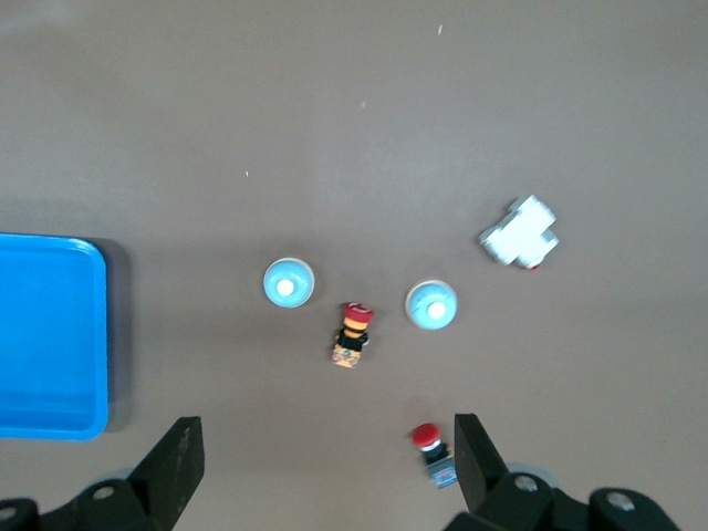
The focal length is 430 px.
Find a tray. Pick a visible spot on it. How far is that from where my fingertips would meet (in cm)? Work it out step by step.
Where the fingertips would meet: pixel (328, 423), depth ≈ 16.4 cm
Tray: pixel (52, 277), depth ≈ 54.8 cm
Forward = object depth − fingertip depth = 54.8 − 16.4 = 38.4 cm
Right of the fingertips ≈ -38.2 cm
Down from the fingertips ≈ -4.7 cm
Distance = √(forward² + right² + down²) = √(38.4² + (-38.2)² + (-4.7)²) = 54.4 cm
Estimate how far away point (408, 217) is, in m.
0.55
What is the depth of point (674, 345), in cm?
56.9
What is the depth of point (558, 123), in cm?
53.0
